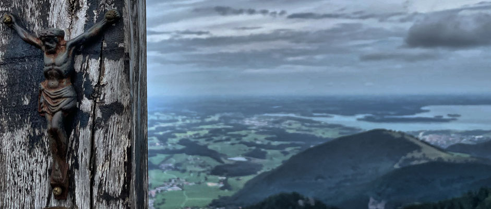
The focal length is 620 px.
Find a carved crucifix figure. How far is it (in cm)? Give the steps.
Position in the image: (58, 88)
Opposite edges: (57, 198), (58, 28)
Size in the image = √((58 − 57)² + (198 − 28)²) = 170 px
Physical size ≈ 27.0 cm
Depth = focal length × physical size ÷ size in the image = 620 × 27.0 ÷ 170 = 98.5 cm
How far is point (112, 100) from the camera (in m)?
0.992
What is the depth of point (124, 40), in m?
0.996
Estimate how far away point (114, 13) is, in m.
0.985
